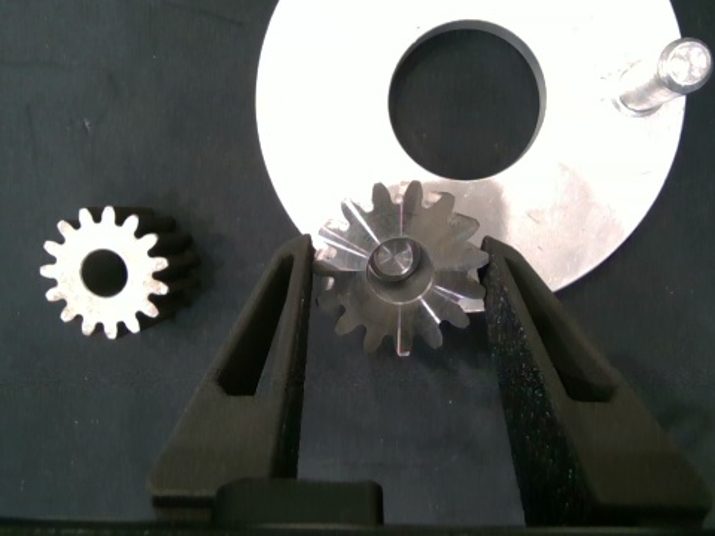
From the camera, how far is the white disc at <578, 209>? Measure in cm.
The z-distance from the camera to the white disc at <578, 209> is 15.8 cm.

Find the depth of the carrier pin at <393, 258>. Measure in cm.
Looking through the camera, the carrier pin at <393, 258> is about 12.1 cm away.

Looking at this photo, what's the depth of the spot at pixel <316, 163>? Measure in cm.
The spot at pixel <316, 163> lies at roughly 15.9 cm from the camera.

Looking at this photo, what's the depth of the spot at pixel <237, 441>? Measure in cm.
The spot at pixel <237, 441> lies at roughly 6.9 cm from the camera.

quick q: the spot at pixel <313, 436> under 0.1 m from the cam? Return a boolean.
False

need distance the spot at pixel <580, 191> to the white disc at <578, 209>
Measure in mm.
The straight-line distance between the spot at pixel <580, 191> and the white disc at <578, 209> is 6 mm.

